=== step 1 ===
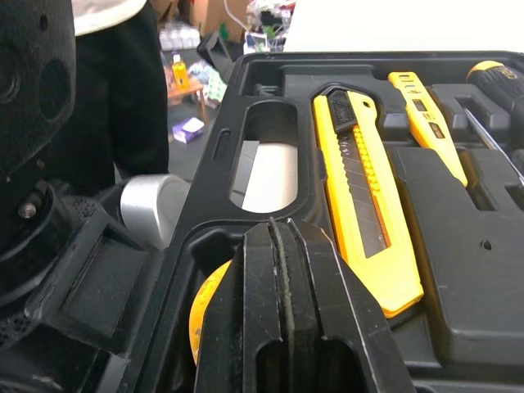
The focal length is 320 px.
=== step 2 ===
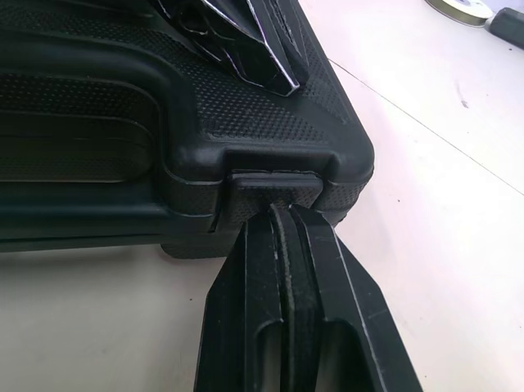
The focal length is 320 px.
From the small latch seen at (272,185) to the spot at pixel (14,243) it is 69 mm.
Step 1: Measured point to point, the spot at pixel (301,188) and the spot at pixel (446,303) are 61 mm apart.
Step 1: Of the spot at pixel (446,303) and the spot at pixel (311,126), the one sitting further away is the spot at pixel (311,126).
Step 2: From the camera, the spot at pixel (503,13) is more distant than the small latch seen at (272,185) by 312 mm.
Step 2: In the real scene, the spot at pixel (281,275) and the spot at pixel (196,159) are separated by 36 mm, point to point.
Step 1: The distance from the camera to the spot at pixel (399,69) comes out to 229 mm.
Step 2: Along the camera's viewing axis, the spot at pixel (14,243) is 84 mm out.
